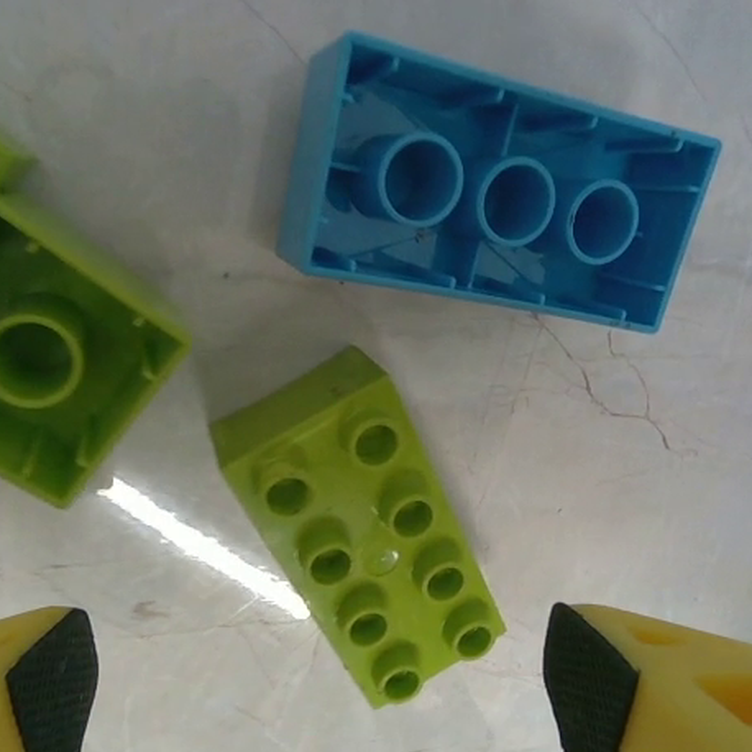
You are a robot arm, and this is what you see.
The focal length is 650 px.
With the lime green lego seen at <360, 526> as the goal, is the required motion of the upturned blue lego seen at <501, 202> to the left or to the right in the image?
Left.

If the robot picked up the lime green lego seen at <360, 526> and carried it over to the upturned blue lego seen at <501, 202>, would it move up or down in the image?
Up.

